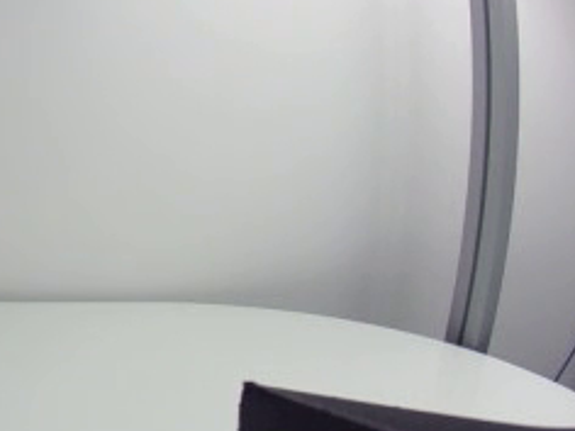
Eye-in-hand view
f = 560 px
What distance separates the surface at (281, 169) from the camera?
approximately 848 millimetres
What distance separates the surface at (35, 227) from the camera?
approximately 717 millimetres
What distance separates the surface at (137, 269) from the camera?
approximately 786 millimetres
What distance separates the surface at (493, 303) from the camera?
approximately 717 millimetres
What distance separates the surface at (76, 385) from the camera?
approximately 486 millimetres
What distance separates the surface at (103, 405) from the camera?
approximately 458 millimetres
